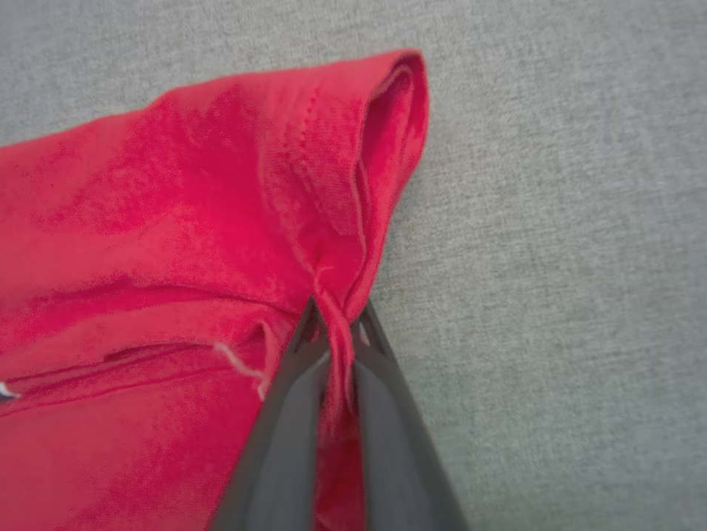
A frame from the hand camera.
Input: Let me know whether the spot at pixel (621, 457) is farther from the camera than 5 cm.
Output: yes
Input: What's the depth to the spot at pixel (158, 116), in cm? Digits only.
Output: 10.6
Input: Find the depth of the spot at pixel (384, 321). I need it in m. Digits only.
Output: 0.108
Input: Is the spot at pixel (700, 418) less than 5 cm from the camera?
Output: no
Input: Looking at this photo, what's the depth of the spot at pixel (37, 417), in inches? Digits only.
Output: 4.3
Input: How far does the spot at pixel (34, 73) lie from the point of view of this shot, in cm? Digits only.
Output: 12.6
